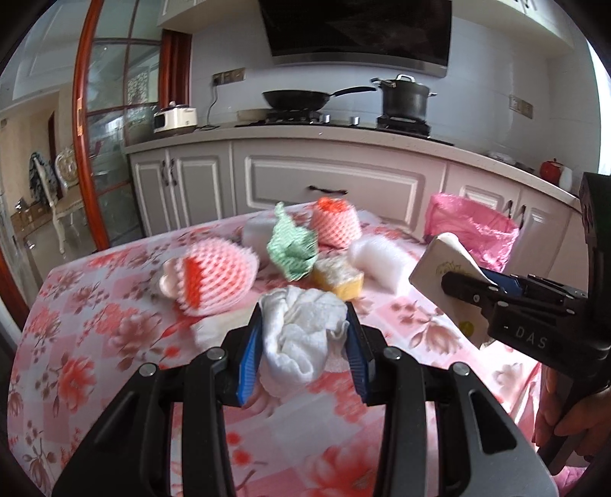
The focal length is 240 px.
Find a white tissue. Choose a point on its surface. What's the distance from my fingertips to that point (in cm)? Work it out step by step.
Where the fingertips would meet: at (303, 313), depth ≈ 13.1 cm
White tissue: at (376, 256), depth ≈ 32.3 cm
Ahead = object depth - fingertip depth = 32.3 - 13.1 = 19.2 cm
Right of the fingertips ≈ 10.2 cm
Down from the fingertips ≈ -2.8 cm
Total distance = √(ahead² + right² + down²) = √(19.2² + 10.2² + (-2.8)²) = 21.9 cm
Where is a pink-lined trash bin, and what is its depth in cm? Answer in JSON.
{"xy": [484, 232], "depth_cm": 35.5}
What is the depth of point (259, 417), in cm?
16.7
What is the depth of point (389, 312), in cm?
28.3
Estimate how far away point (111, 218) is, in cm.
114.4
